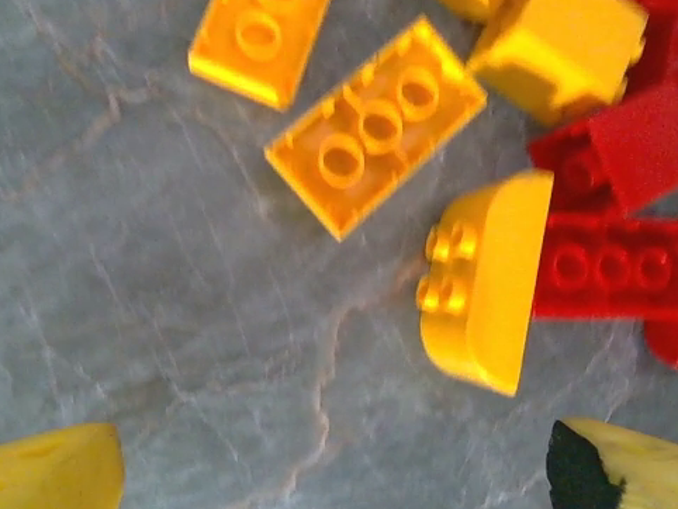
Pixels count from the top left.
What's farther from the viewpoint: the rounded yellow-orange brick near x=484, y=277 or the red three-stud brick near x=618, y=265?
red three-stud brick
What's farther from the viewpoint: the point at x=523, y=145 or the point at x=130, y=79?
point at x=523, y=145
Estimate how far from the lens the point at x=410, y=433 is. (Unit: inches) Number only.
7.1
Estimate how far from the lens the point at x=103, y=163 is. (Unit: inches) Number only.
6.2
